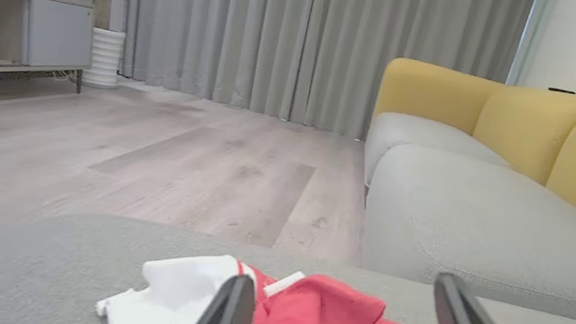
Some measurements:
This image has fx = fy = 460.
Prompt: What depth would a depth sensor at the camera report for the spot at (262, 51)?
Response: 3.77 m

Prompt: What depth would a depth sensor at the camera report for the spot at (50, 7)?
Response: 2.50 m

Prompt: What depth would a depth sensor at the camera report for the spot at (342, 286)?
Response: 0.26 m

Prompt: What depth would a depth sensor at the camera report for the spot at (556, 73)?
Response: 2.59 m

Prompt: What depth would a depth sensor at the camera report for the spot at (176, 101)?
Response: 3.41 m

